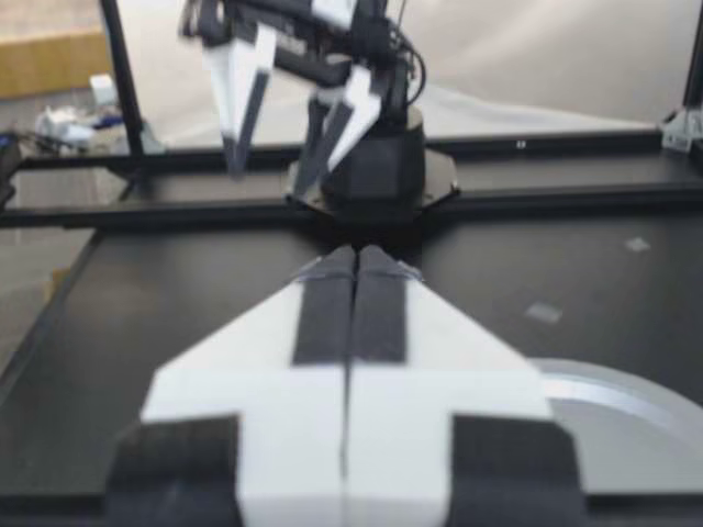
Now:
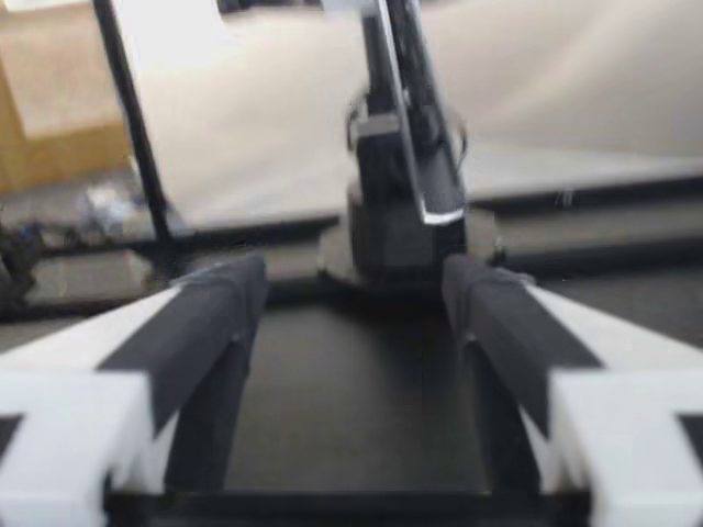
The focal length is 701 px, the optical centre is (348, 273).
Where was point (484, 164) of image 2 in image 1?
[445, 108]
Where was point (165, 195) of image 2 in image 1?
[141, 116]
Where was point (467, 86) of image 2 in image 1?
[434, 31]
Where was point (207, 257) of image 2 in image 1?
[178, 177]
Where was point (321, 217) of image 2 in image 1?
[289, 148]
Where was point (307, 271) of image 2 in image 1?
[272, 197]
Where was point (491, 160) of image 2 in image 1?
[452, 105]
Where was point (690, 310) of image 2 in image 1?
[613, 252]
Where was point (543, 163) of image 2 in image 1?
[499, 111]
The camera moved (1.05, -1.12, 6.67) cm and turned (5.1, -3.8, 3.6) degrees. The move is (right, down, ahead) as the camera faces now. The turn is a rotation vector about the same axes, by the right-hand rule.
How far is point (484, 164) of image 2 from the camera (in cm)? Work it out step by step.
In image 1: (445, 108)
Lens distortion: small
Corrected for the turn = (445, 108) rotated by (-5.1, 3.8, -3.6) degrees = (482, 164)
Parallax in x = 482 - 484 = -2 px, too small to triangulate
Depth ≈ 105.6 cm
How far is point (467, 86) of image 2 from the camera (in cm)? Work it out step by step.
In image 1: (434, 31)
Lens distortion: small
Corrected for the turn = (434, 31) rotated by (-5.1, 3.8, -3.6) degrees = (465, 91)
Parallax in y = 91 - 86 = 5 px, too small to triangulate
Depth ≈ 102.6 cm
